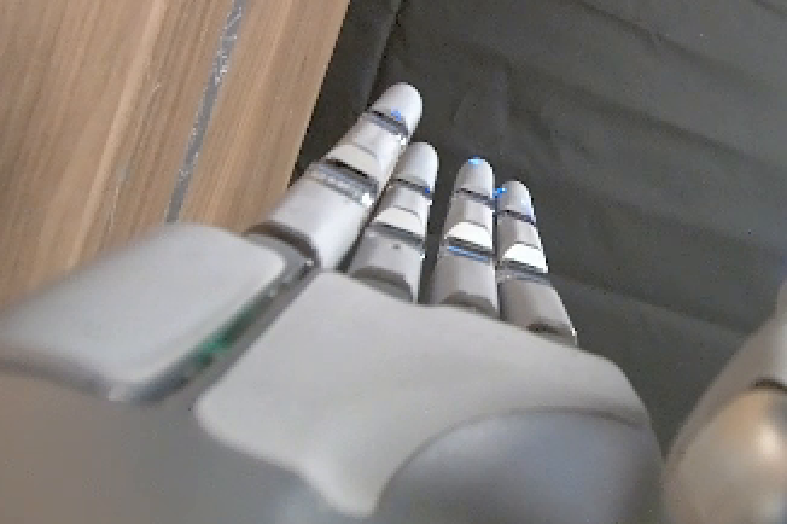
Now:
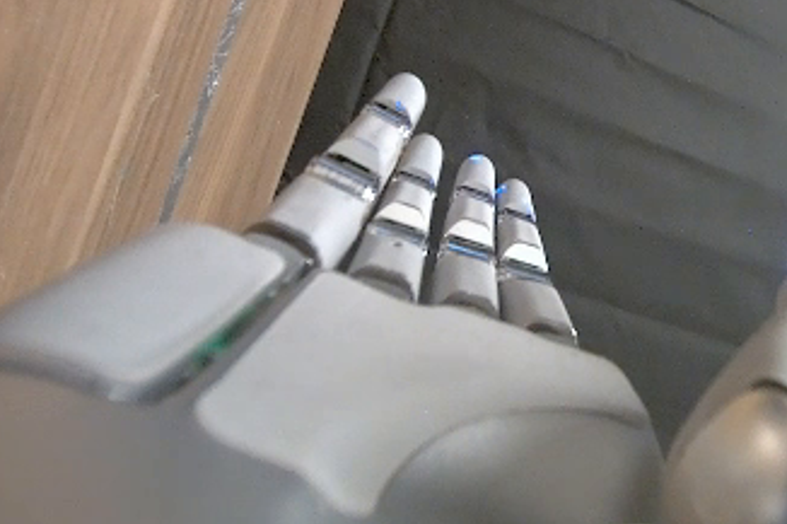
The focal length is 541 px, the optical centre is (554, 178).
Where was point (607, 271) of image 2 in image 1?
[634, 264]
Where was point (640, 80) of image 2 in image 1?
[669, 63]
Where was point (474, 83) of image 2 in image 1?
[494, 67]
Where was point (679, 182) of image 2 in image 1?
[709, 169]
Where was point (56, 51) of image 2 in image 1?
[38, 33]
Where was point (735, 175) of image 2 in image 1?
[768, 161]
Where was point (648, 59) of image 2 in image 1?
[676, 39]
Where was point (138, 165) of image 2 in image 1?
[140, 162]
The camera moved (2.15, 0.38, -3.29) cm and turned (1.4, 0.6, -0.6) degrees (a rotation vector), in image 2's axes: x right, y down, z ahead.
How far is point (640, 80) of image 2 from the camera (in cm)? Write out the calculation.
Same point in image 1: (669, 63)
Lens distortion: small, but non-square pixels can throw off triangulation
Depth ~ 67.9 cm
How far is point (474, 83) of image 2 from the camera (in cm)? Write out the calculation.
Same point in image 1: (494, 67)
Lens distortion: small, but non-square pixels can throw off triangulation
Depth ~ 64.0 cm
